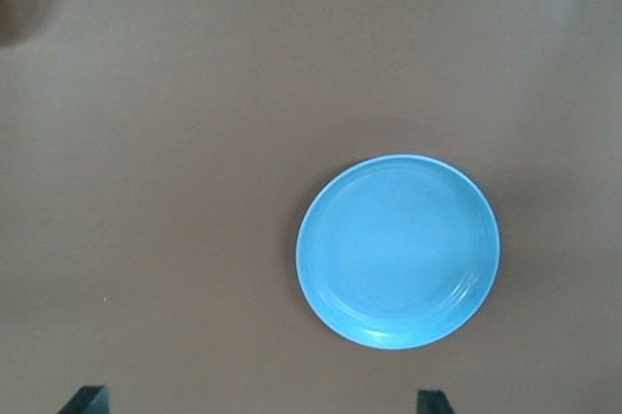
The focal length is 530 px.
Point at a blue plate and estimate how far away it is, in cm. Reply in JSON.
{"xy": [399, 237], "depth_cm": 52.7}
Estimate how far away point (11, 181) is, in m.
0.517
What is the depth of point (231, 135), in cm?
50.7
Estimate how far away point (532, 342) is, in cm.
55.6
